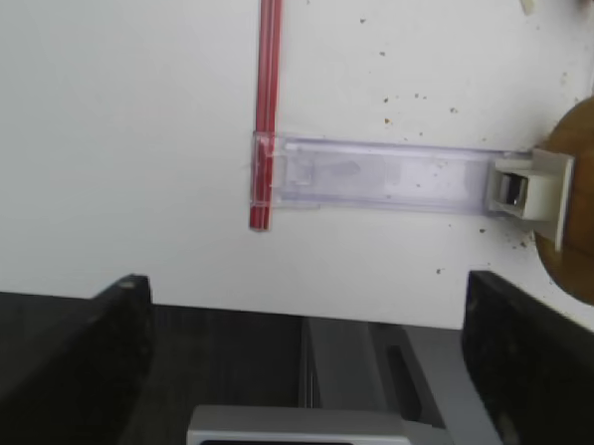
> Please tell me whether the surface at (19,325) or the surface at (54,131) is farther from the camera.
surface at (19,325)
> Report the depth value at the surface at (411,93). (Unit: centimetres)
24.4
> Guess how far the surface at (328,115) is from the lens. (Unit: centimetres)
24.8
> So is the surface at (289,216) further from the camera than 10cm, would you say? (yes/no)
Yes
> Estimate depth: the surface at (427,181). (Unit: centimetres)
25.4
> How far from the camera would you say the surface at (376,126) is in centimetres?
24.9
